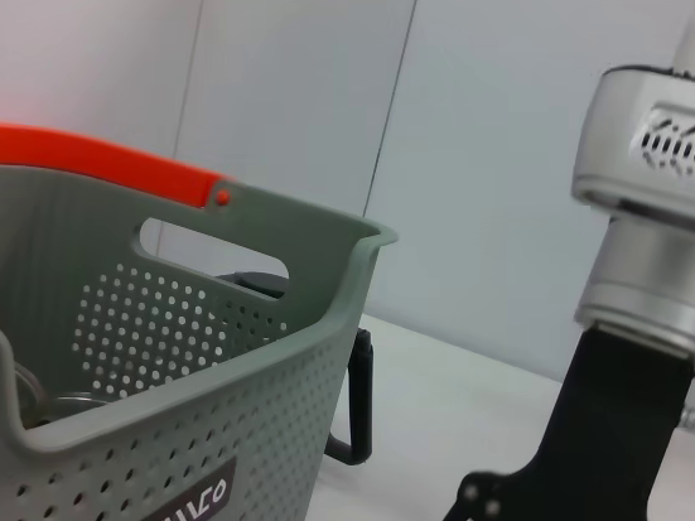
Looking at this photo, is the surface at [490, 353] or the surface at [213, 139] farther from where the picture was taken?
The surface at [490, 353]
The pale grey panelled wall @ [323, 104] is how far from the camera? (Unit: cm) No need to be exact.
Approximately 82 cm
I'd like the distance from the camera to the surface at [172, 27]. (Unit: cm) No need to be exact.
Approximately 57 cm
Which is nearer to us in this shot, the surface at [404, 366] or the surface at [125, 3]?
The surface at [125, 3]
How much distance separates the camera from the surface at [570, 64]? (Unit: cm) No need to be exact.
Approximately 83 cm
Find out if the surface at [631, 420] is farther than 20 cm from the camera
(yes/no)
Yes
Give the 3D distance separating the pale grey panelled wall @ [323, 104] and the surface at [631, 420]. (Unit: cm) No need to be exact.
Approximately 57 cm
